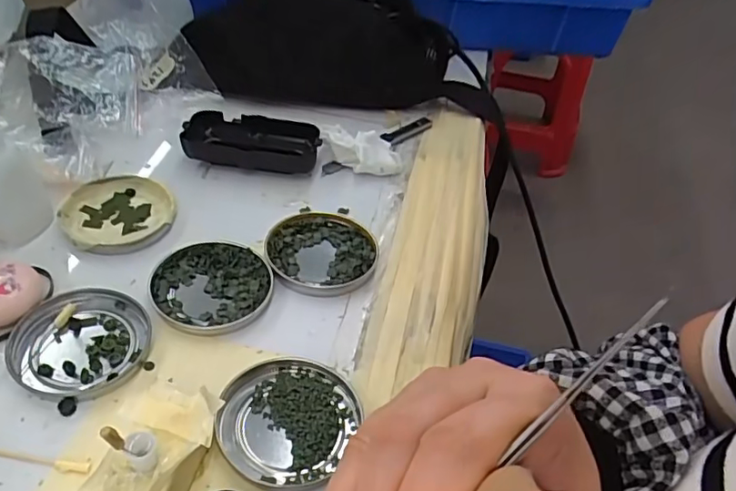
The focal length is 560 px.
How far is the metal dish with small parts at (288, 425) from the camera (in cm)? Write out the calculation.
Endpoints: (214, 425), (359, 425)
Actual size ≈ 8.1 cm
Size in pixels = 359 - 214 = 145 px
Depth = focal length * actual size / size in pixels = 560 * 8.1 / 145 = 31.3 cm
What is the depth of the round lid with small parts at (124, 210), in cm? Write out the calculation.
Endpoints: (58, 223), (176, 205)
Actual size ≈ 8.8 cm
Size in pixels = sqrt((176 - 58)^2 + (223 - 205)^2) = 119 px
Depth = focal length * actual size / size in pixels = 560 * 8.8 / 119 = 41.4 cm
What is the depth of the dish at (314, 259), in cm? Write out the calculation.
Endpoints: (263, 252), (378, 252)
Actual size ≈ 8.2 cm
Size in pixels = 378 - 263 = 115 px
Depth = focal length * actual size / size in pixels = 560 * 8.2 / 115 = 39.9 cm
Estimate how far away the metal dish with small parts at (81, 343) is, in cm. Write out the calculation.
Endpoints: (6, 344), (151, 344)
Actual size ≈ 8.7 cm
Size in pixels = 151 - 6 = 145 px
Depth = focal length * actual size / size in pixels = 560 * 8.7 / 145 = 33.6 cm
